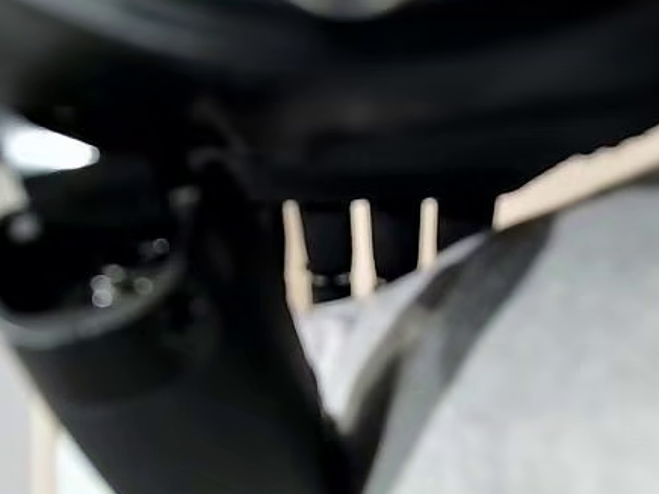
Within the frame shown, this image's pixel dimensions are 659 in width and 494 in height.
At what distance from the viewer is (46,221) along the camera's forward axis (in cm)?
6.7

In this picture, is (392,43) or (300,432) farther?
(300,432)

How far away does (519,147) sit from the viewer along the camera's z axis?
0.200ft

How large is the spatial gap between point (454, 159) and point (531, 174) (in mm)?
14

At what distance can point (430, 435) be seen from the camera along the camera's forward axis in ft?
0.37

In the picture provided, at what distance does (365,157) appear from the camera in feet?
0.21

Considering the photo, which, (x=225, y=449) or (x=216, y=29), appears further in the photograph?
(x=225, y=449)

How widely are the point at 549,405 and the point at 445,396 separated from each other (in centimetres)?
2.4

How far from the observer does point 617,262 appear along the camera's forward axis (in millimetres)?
73

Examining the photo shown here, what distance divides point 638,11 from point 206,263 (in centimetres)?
6.0

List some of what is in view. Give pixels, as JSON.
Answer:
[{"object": "grey cushion", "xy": [629, 425]}]

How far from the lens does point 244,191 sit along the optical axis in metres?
0.07

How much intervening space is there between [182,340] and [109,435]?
2.1 cm

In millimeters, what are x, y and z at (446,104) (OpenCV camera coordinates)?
(14, -17, 54)

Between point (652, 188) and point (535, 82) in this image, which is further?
point (652, 188)

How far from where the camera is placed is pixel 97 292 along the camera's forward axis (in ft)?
0.23

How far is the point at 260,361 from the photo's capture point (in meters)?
0.07

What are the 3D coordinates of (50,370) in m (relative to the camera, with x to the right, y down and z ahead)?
(-0.037, 0.017, 0.065)
